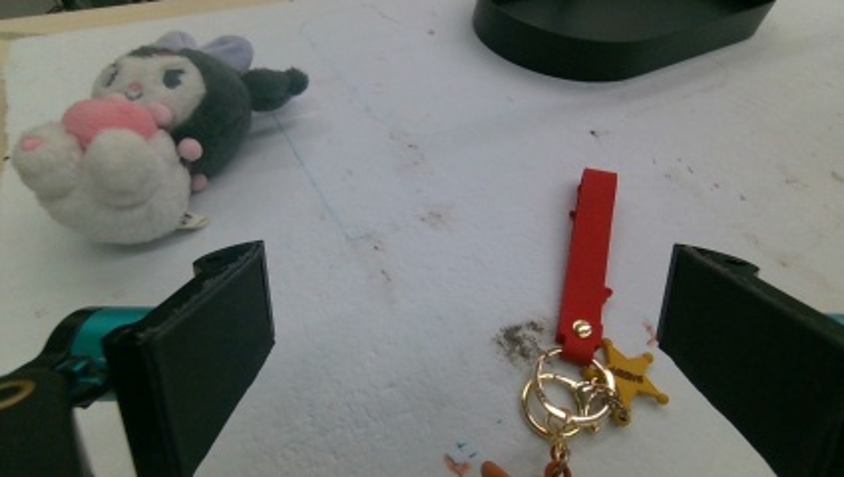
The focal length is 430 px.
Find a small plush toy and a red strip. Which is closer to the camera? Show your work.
Small plush toy: pixel (112, 163), depth ≈ 15.1 cm
Red strip: pixel (588, 293), depth ≈ 18.3 cm
Comparison: 15.1 < 18.3
Closer to the camera: small plush toy
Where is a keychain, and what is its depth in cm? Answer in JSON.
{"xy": [614, 382], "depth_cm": 16.1}
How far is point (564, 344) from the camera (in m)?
0.170
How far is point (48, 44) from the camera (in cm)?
28.7
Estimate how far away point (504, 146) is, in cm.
25.4
